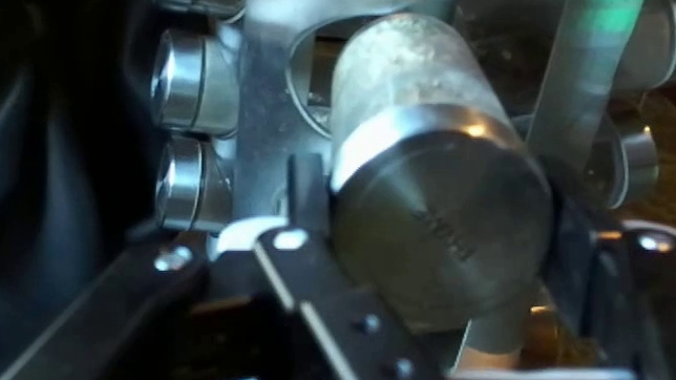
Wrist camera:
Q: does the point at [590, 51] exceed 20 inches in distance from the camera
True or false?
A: False.
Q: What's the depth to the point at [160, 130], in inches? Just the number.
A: 16.4
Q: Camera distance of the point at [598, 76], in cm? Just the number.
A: 27.5
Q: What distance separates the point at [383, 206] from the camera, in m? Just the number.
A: 0.153
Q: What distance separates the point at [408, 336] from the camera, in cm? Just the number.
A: 9.7
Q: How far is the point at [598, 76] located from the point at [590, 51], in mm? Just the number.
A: 10
